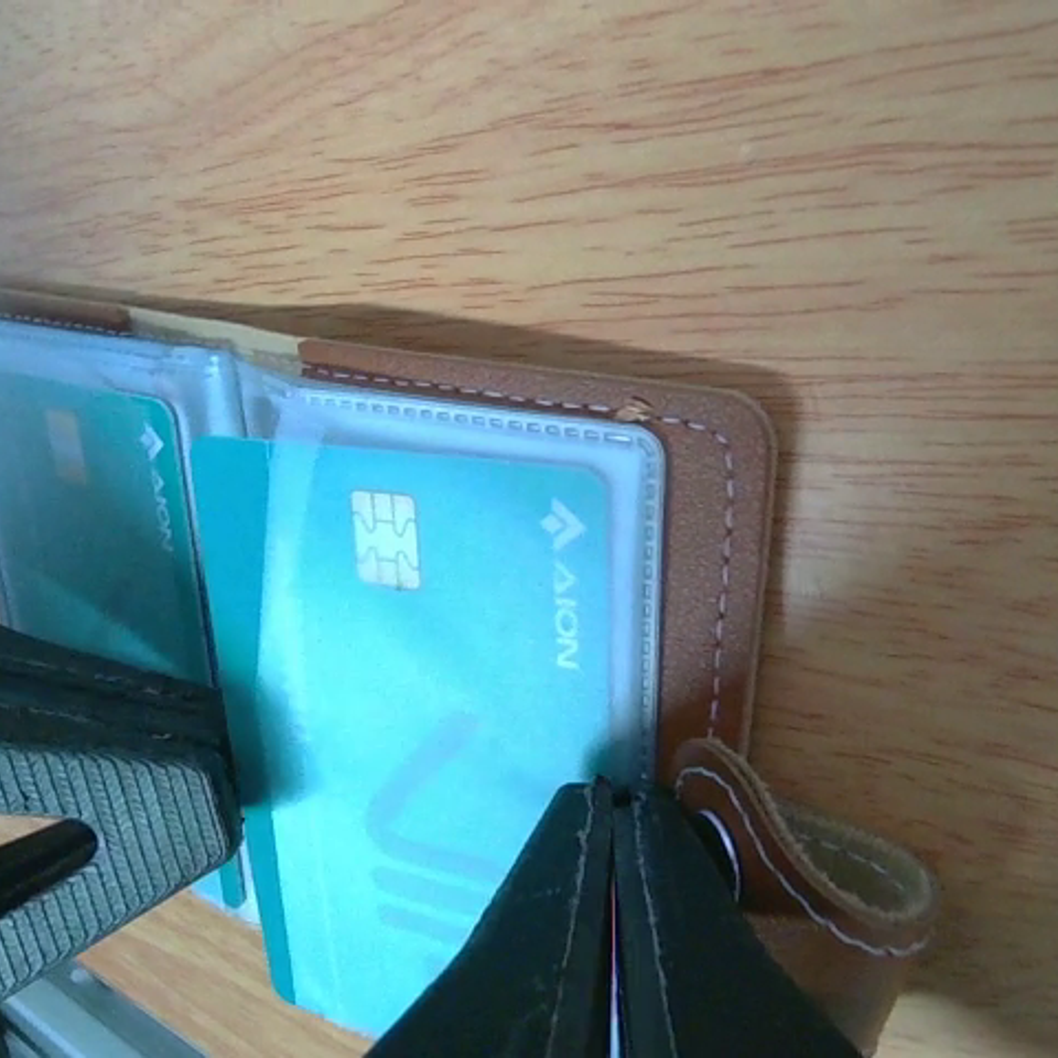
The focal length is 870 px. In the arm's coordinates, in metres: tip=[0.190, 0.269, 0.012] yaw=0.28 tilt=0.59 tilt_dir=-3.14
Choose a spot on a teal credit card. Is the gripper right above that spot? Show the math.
Teal credit card: at (411, 600)
Spot straight below the gripper: (643, 801)
Offset right in the picture ≈ -0.023 m
Offset up in the picture ≈ 0.023 m
Picture right, in the arm's axes = (cos(yaw), sin(yaw)) = (cos(0.28), sin(0.28)) = (0.961, 0.276)
Picture up, in the arm's axes = (-sin(yaw), cos(yaw)) = (-0.276, 0.961)
Move = offset right * picture right + offset up * picture up = -0.023 * (0.961, 0.276) + 0.023 * (-0.276, 0.961) = (-0.028, 0.016) m
New position = tip + move = (0.190, 0.269) + (-0.028, 0.016) = (0.162, 0.285) m
Length of the move = sqrt((-0.028)^2 + 0.016^2) = 0.032 m
Lined up (within 0.02 m)? 0.032 >= 0.02, so no
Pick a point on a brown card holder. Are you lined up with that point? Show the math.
Brown card holder: at (838, 902)
Spot straight below the gripper: (643, 801)
Offset right in the picture ≈ 0.026 m
Offset up in the picture ≈ 0.005 m (measured parallel to the ground, though from here the point appears below the landing spot)
Picture right, in the arm's axes = (cos(yaw), sin(yaw)) = (cos(0.28), sin(0.28)) = (0.961, 0.276)
Picture up, in the arm's axes = (-sin(yaw), cos(yaw)) = (-0.276, 0.961)
Move = offset right * picture right + offset up * picture up = 0.026 * (0.961, 0.276) + 0.005 * (-0.276, 0.961) = (0.024, 0.012) m
New position = tip + move = (0.190, 0.269) + (0.024, 0.012) = (0.214, 0.281) m
Length of the move = sqrt(0.024^2 + 0.012^2) = 0.027 m
Lined up (within 0.02 m)? 0.027 >= 0.02, so no
